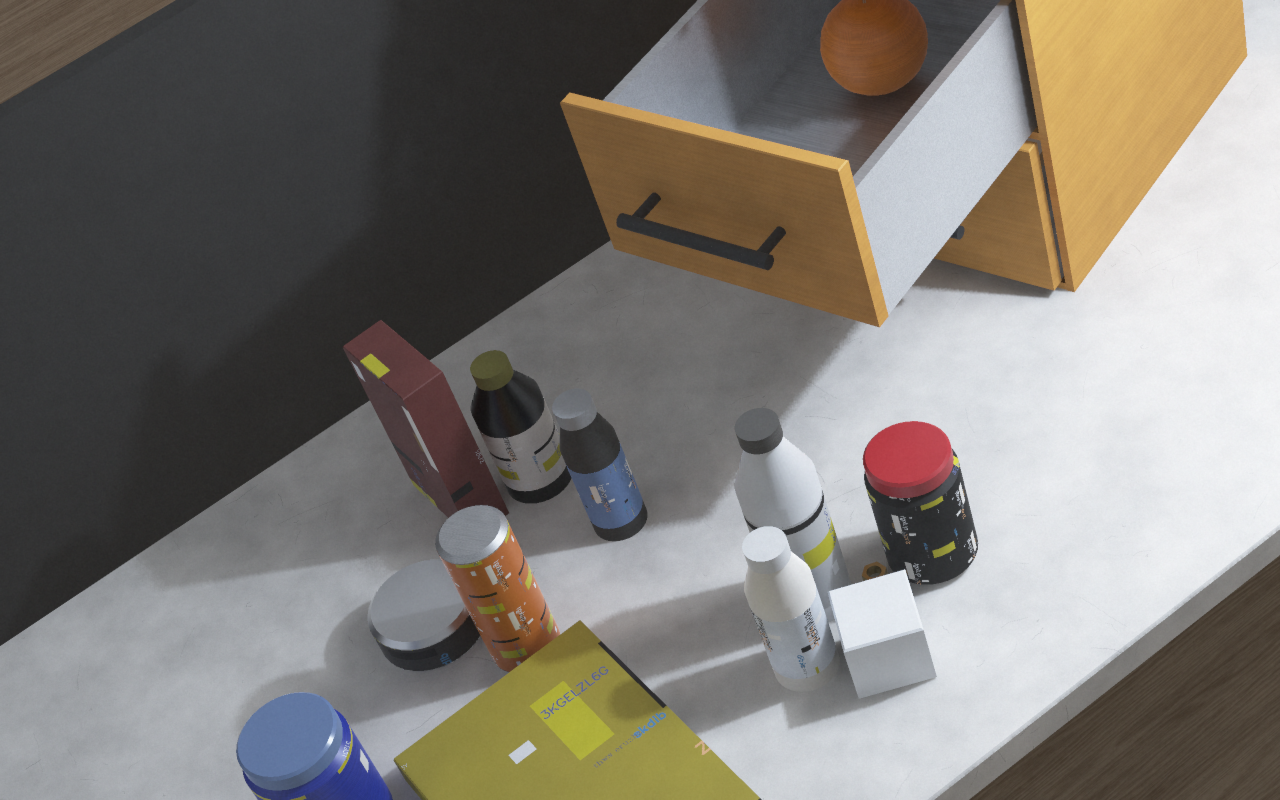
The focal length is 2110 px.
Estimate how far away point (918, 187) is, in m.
1.45
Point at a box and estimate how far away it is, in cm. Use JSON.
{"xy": [422, 421], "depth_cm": 155.8}
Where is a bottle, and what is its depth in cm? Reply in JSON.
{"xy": [788, 612], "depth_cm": 140.0}
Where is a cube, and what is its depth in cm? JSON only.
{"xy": [881, 634], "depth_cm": 140.6}
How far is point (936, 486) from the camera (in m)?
1.43
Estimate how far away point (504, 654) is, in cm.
152.1
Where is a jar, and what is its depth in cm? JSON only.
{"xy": [306, 753], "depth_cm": 139.6}
